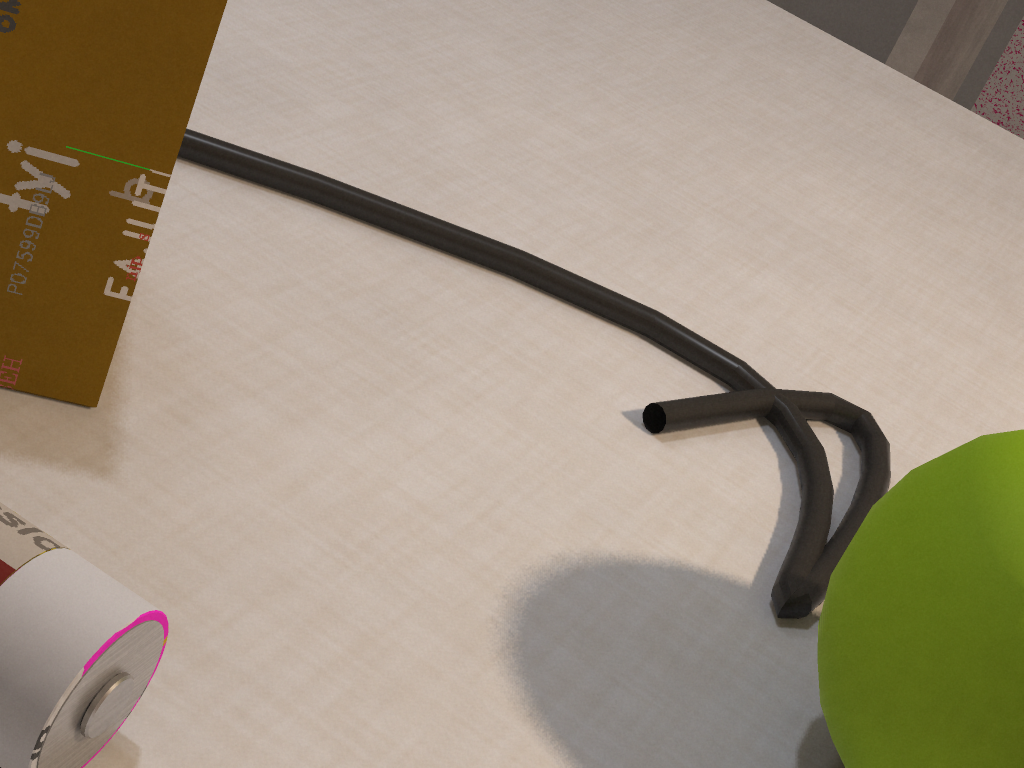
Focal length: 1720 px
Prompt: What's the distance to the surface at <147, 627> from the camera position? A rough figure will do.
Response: Roughly 8 inches from the viewpoint.

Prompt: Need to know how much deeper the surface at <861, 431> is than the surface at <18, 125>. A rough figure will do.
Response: Approximately 5 inches.

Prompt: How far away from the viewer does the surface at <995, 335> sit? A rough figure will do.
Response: The depth is 19 inches.

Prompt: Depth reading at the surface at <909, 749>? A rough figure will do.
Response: The surface at <909, 749> sits about 10 inches away.

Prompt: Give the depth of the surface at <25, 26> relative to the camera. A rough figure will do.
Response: I'd say 10 inches.

